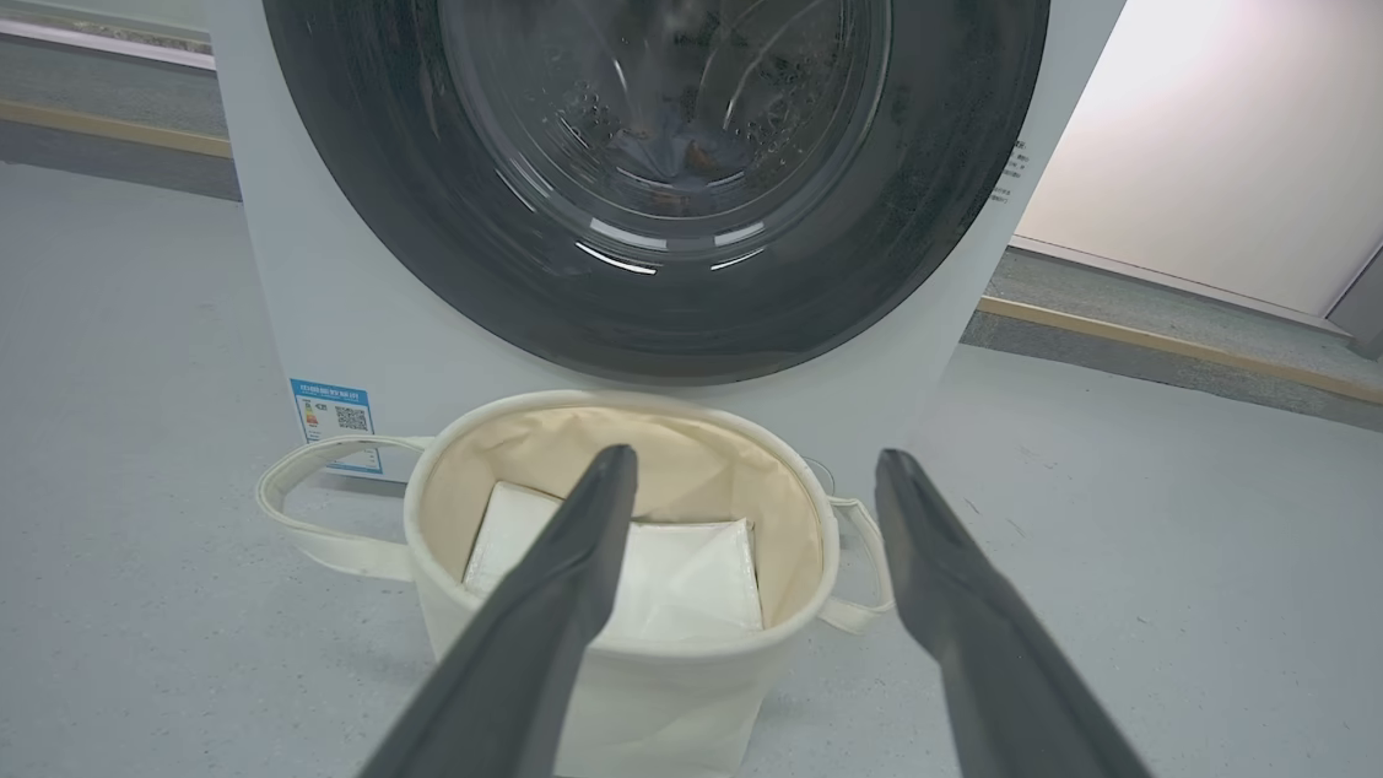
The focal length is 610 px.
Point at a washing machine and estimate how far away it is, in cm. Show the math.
Location: (671, 219)
Edges: (250, 233), (1010, 233)
Span in pixels = 1010 - 250 = 760 px
Actual span ≈ 60.1 cm
Depth = focal length × actual span / span in pixels = 610 × 60.1 / 760 = 48.2 cm
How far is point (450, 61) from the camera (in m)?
0.406
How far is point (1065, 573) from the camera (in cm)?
80.4
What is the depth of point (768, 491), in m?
0.553
